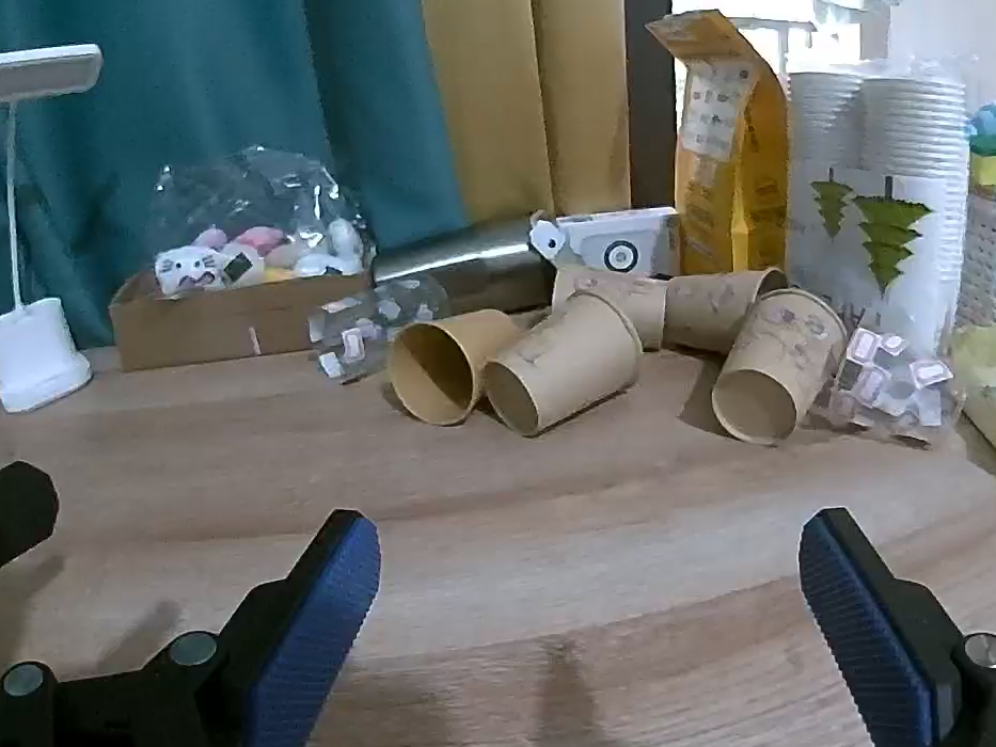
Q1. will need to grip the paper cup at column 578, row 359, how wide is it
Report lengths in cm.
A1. About 6.0 cm

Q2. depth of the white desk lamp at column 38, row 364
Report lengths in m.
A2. About 0.458 m

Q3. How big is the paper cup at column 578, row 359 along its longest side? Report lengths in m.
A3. About 0.104 m

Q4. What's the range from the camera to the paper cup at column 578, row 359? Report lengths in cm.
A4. About 40.5 cm

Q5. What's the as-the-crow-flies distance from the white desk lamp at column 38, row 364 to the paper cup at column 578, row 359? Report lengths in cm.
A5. About 51.3 cm

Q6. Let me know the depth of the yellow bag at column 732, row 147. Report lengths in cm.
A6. About 48.5 cm

